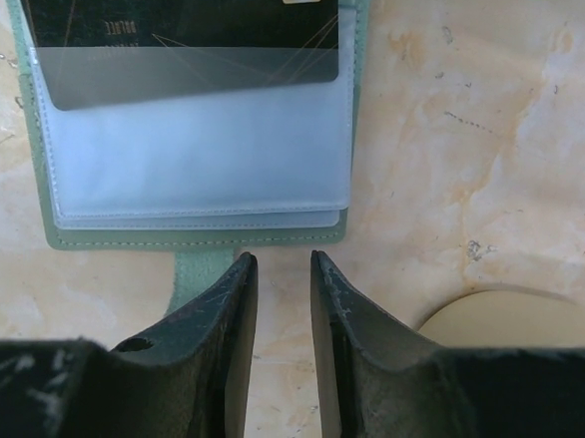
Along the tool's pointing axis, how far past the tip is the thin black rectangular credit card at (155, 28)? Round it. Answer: 0.03m.
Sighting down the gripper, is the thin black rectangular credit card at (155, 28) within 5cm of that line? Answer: Nope.
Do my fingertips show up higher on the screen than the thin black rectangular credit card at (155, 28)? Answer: Nope.
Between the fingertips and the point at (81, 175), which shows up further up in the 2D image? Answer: The point at (81, 175).
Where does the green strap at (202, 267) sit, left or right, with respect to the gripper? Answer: Left.
